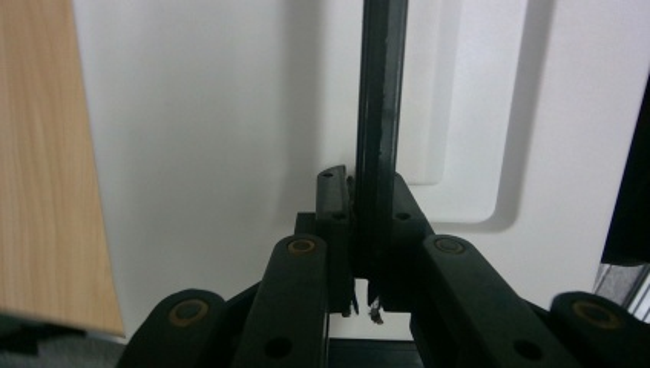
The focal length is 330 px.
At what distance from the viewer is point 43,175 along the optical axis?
33.9 centimetres

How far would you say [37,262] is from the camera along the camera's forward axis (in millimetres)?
368

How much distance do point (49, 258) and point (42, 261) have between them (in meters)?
0.01

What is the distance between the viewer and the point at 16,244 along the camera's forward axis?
0.36 meters

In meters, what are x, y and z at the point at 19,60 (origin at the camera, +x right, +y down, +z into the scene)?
(-0.284, -0.115, 0.307)

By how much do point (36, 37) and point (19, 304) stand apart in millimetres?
301

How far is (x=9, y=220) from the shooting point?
354 mm

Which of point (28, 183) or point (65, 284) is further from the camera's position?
point (65, 284)

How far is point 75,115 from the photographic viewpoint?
0.32 metres

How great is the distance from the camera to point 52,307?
1.265ft

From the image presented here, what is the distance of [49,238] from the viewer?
1.178 feet

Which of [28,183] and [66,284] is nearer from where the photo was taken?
[28,183]

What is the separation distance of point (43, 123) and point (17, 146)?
0.130 ft

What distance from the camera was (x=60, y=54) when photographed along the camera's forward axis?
0.30 meters

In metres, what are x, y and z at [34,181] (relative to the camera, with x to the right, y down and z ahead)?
(-0.300, -0.003, 0.341)

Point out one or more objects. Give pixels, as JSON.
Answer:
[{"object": "handle", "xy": [380, 115]}, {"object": "lid", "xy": [213, 137]}]

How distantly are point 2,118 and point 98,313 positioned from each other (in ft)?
0.75
